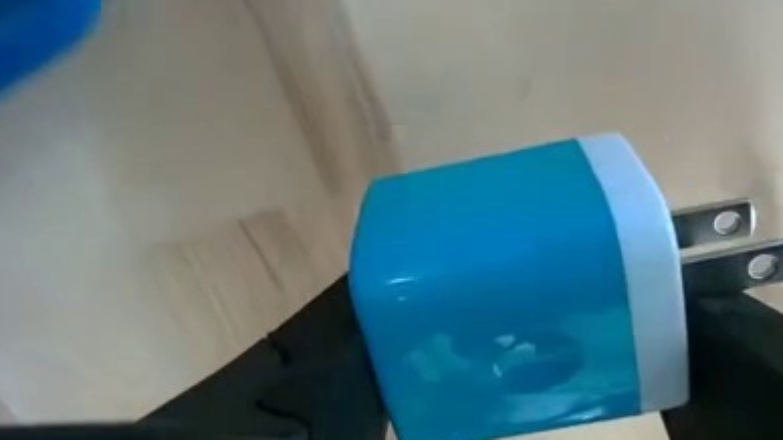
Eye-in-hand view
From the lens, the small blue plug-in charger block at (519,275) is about 8.1 cm away.
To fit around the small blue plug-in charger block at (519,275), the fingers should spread 3.9 cm.
